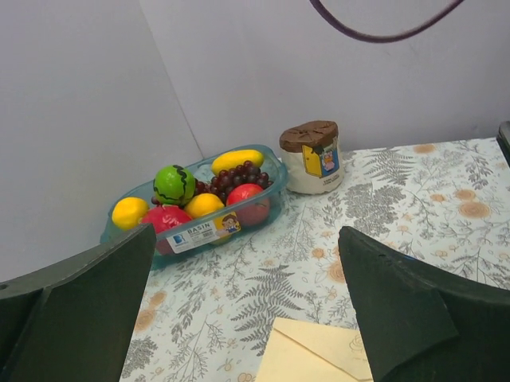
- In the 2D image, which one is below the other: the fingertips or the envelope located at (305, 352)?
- the envelope located at (305, 352)
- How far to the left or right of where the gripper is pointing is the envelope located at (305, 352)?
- 0.067m right
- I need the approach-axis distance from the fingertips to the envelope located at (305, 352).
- approx. 0.008m
